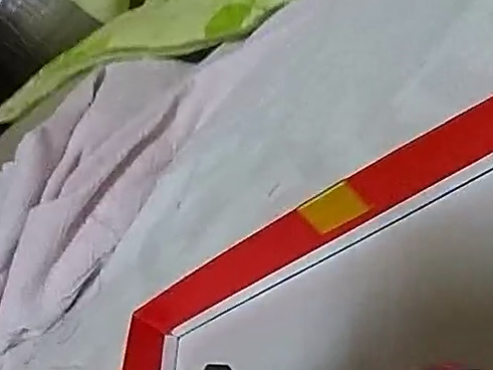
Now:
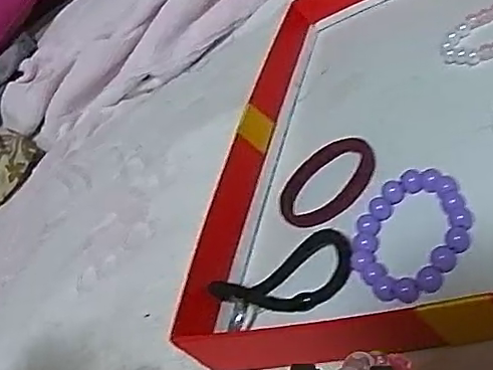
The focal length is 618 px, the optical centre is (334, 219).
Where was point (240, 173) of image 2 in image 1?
out of view
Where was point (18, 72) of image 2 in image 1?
out of view
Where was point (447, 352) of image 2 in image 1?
out of view
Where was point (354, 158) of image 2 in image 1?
out of view
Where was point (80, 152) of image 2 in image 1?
out of view
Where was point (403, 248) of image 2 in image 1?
out of view
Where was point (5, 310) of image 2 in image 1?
out of view
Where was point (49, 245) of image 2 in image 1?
out of view
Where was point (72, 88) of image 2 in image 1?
out of view
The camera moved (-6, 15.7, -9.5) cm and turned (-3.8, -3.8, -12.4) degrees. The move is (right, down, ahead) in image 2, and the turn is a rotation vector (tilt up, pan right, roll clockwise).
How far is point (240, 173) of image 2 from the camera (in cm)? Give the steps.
Same point in image 1: out of view, so can't triangulate
Depth ≈ 32.0 cm
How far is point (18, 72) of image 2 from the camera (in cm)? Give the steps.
Same point in image 1: out of view, so can't triangulate
Depth ≈ 75.2 cm
